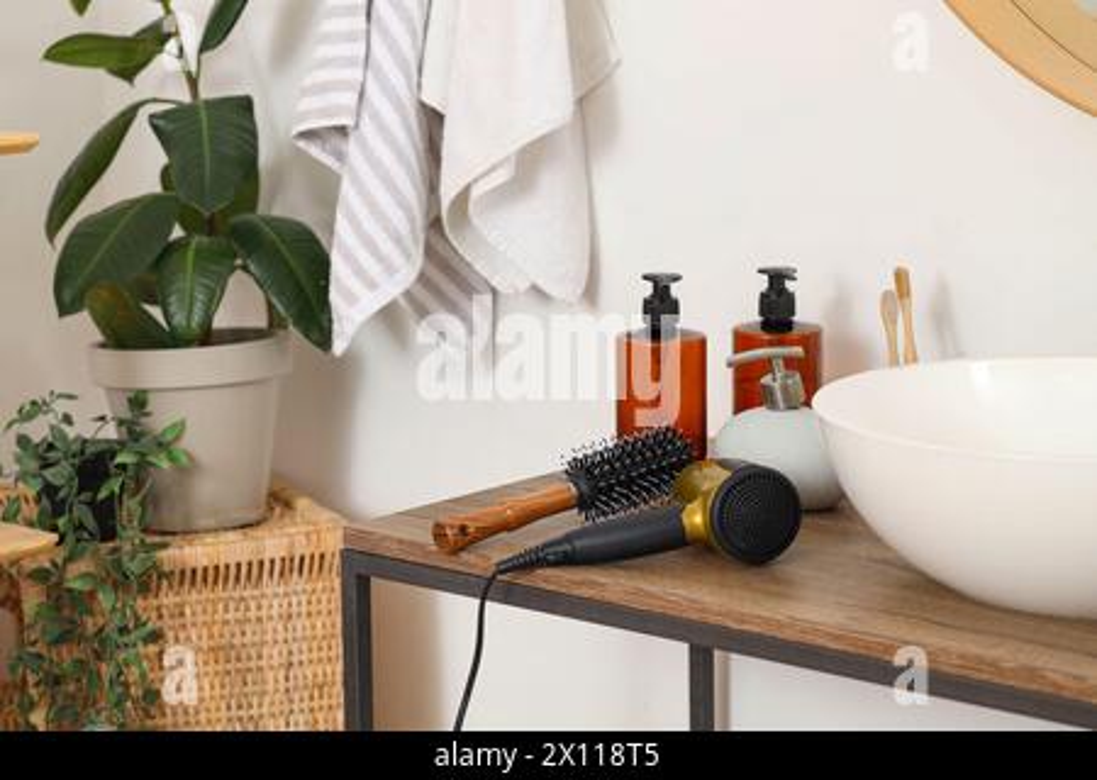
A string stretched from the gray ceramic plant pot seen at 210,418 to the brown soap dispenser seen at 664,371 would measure 0.71 m.
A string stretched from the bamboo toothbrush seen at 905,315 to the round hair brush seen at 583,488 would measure 0.34 m.
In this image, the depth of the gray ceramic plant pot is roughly 2.89 m.
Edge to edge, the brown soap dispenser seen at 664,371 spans 0.08 m.
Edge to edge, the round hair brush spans 0.06 m.
